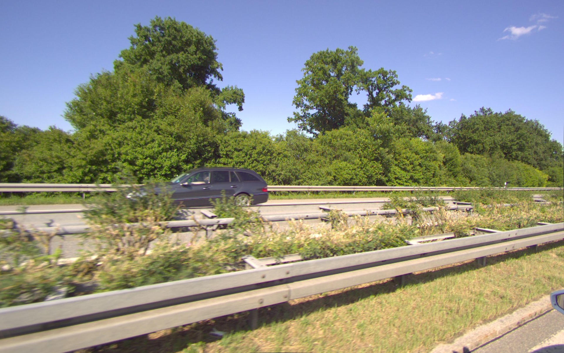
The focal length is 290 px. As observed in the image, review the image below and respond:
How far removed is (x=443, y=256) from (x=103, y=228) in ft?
12.2

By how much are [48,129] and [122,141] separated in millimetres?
3884

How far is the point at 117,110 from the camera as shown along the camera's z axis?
17.1 meters

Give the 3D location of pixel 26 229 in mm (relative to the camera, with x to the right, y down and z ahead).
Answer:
(-2232, 425, 2511)

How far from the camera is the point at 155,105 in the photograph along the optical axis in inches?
758

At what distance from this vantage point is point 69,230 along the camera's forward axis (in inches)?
110

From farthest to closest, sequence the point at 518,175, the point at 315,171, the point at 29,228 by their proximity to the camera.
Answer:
the point at 518,175 > the point at 315,171 > the point at 29,228

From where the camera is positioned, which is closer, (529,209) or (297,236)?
(297,236)

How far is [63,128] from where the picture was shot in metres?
15.5

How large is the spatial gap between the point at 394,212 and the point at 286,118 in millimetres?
51485

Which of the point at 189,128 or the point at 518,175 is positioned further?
the point at 518,175

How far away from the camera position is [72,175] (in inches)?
541

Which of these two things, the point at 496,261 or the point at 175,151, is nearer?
the point at 496,261

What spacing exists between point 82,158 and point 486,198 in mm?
16320

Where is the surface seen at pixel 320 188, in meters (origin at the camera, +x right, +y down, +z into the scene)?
(1.47, 0.40, 11.82)

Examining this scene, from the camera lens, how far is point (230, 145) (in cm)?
1821

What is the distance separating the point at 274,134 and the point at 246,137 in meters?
5.24

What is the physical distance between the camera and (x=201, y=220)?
135 inches

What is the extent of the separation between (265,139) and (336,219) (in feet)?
52.6

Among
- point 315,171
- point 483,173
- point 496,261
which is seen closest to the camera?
point 496,261

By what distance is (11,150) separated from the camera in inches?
592

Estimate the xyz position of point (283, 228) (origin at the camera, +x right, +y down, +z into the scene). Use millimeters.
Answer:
(-14, 576, 3508)

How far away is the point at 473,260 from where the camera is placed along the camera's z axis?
4.57 metres
